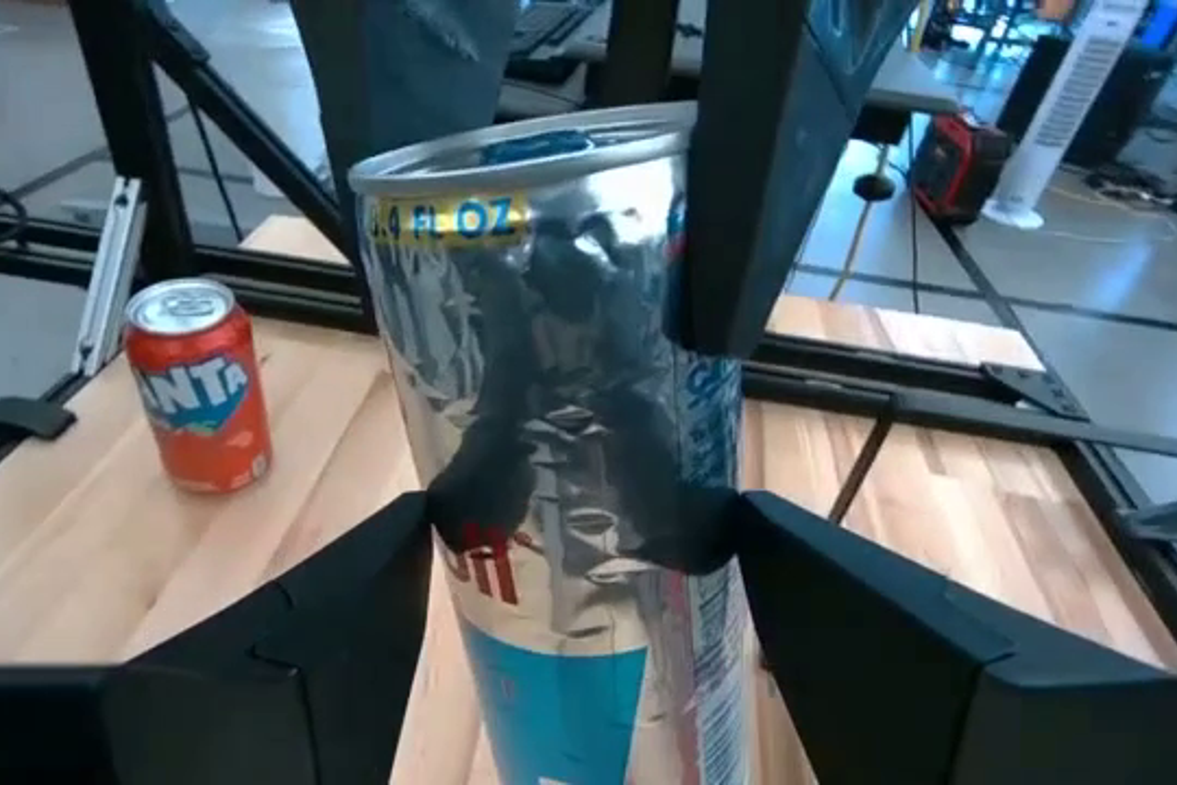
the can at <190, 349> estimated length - 12.7 cm
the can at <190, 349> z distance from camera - 36.9 cm
